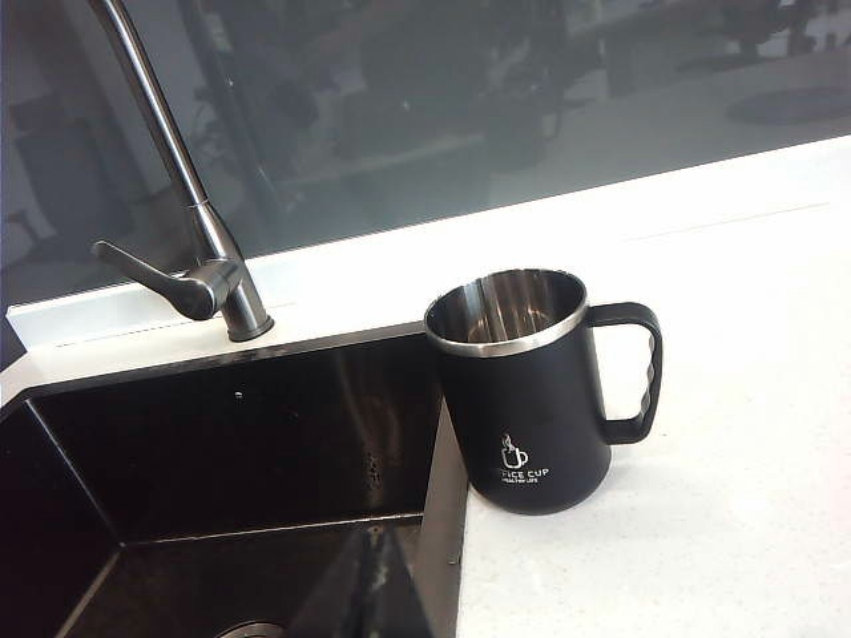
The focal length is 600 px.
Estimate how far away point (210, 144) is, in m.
0.625
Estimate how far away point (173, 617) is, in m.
0.573
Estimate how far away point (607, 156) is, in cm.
58.6
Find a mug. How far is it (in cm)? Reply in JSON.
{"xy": [531, 388], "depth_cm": 27.9}
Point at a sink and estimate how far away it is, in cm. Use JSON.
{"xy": [228, 453], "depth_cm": 60.3}
